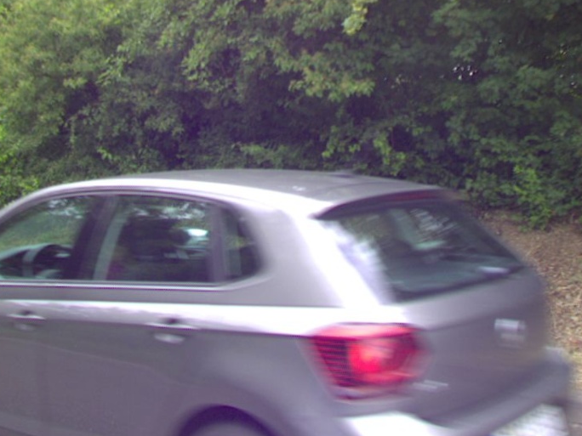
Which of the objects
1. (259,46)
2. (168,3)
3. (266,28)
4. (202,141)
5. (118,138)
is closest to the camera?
(259,46)

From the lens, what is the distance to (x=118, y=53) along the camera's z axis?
10583 millimetres

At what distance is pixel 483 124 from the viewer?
7.96 m

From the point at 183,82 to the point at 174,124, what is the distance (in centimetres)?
51

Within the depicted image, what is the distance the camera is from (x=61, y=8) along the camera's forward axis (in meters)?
10.3

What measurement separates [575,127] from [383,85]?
1.96 m

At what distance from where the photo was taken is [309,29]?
7.45 m

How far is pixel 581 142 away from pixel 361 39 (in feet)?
6.94

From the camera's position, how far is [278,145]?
10.5 m

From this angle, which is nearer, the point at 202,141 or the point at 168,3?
the point at 168,3

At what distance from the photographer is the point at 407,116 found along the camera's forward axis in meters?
9.21

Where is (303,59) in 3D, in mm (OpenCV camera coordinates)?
(105, -1434, 7820)

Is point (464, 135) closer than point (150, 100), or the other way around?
point (464, 135)

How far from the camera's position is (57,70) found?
10329 mm

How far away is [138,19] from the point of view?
9.84 m

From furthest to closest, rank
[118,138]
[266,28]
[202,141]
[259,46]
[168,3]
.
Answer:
[118,138]
[202,141]
[168,3]
[266,28]
[259,46]

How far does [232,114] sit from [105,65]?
66.9 inches

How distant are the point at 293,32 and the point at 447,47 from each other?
1.48 m

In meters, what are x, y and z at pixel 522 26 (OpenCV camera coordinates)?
(2.08, -1.69, 7.75)

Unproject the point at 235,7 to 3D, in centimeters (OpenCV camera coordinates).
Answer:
(-57, -206, 838)

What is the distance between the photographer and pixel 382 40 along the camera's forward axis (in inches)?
326

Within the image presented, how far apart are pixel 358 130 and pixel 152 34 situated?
113 inches

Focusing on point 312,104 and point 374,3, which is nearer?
point 374,3
